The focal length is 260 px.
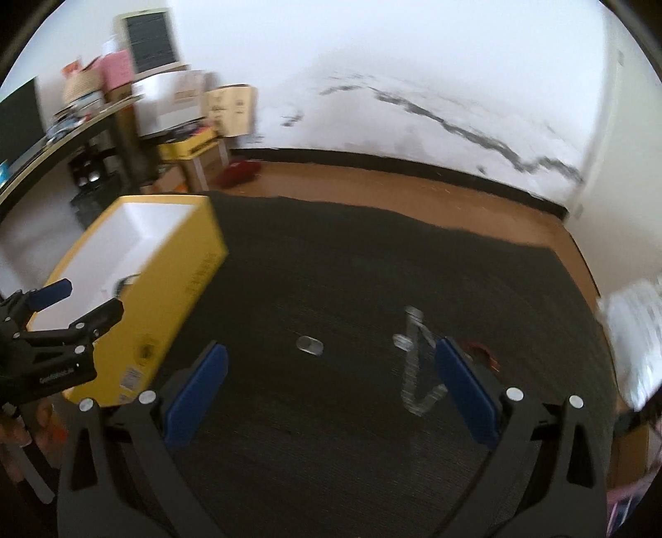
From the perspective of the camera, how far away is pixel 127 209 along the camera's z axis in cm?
36.4

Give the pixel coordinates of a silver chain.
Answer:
[413,372]

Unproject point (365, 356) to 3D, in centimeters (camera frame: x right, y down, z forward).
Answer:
(3.6, 9.4, 27.0)

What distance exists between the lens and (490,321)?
29.1 cm

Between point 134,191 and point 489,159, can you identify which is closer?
point 134,191

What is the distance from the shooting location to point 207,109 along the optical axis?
1268 millimetres

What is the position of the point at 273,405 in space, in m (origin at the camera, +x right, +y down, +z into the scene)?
(-0.061, 0.139, 0.232)

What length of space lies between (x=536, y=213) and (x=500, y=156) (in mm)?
479

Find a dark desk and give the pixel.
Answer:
[72,140]

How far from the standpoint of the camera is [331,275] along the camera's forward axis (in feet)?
1.145

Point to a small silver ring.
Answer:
(309, 344)

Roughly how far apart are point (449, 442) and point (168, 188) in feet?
4.716

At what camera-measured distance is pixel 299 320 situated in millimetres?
302

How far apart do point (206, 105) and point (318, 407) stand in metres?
1.795

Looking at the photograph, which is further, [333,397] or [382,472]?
[333,397]

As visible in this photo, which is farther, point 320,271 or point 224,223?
point 224,223

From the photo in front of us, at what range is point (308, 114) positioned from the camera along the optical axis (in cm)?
134.4

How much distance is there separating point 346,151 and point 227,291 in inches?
55.32

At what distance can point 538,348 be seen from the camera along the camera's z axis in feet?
0.834

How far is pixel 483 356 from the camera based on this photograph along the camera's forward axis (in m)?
0.258
